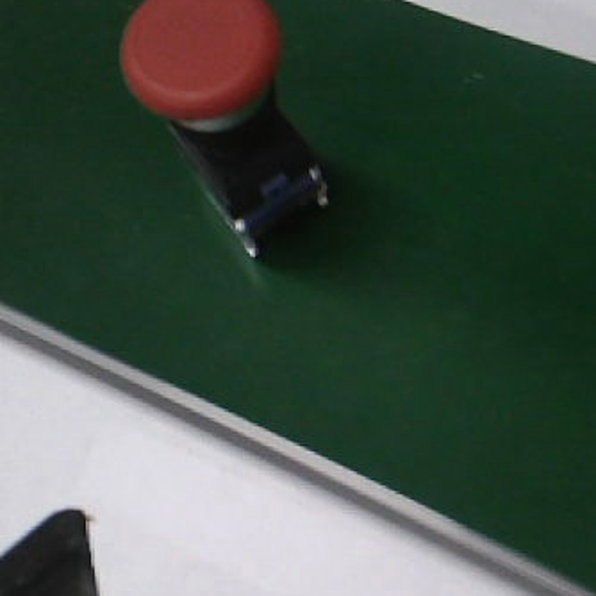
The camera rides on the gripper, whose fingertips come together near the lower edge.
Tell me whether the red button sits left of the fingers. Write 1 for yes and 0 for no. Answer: 1
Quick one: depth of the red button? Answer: Around 201 mm.
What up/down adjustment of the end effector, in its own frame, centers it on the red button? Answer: Up: 62 mm.
